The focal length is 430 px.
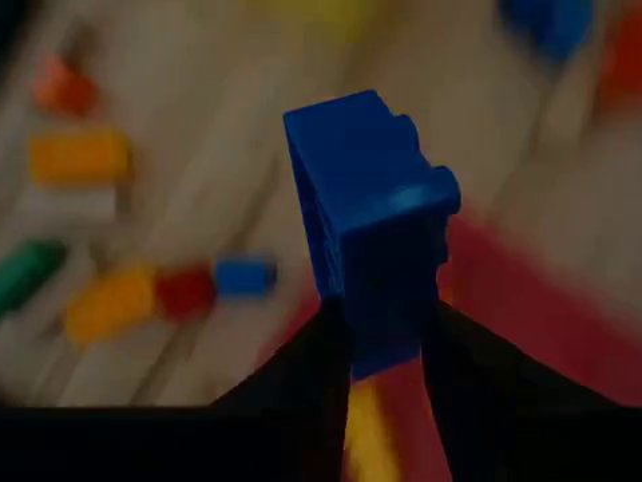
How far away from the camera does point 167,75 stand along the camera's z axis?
33.3cm

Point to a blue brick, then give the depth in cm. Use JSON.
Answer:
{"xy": [371, 221], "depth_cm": 6.7}

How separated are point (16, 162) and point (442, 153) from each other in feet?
1.07

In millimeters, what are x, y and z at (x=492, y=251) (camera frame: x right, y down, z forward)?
(115, 7, 282)

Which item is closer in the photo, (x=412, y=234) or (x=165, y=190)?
(x=412, y=234)

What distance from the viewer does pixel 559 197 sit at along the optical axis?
27.7 centimetres

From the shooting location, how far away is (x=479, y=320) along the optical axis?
0.28m

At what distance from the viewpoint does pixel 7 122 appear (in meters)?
0.35

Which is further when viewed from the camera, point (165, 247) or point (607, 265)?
point (165, 247)

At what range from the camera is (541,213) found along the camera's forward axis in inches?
10.97

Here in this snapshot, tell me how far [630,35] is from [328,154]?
286 millimetres

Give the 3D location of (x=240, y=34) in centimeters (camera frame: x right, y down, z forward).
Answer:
(-5.9, -15.3, 32.4)

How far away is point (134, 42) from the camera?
1.114 feet

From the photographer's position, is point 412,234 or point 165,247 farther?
point 165,247

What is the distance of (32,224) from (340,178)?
353 mm

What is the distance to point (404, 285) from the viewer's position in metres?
0.08

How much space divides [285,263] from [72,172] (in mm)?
165

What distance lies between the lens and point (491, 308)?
0.28 m
